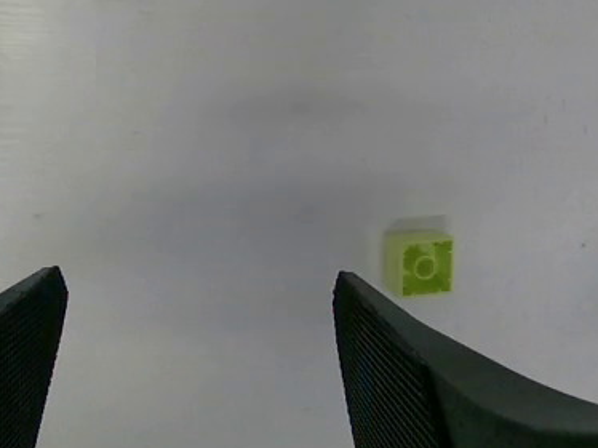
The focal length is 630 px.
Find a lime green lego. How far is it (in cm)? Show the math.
Position in the image: (418, 256)
Edges: (384, 264), (453, 264)
Apparent size = 453 - 384 = 69 px
True size ≈ 4.0 cm
Distance from the camera = focal length * true size / apparent size = 630 * 4.0 / 69 = 36.5 cm
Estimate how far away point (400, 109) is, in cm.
33.9
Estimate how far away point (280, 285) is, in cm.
34.5
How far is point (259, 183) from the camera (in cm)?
33.2
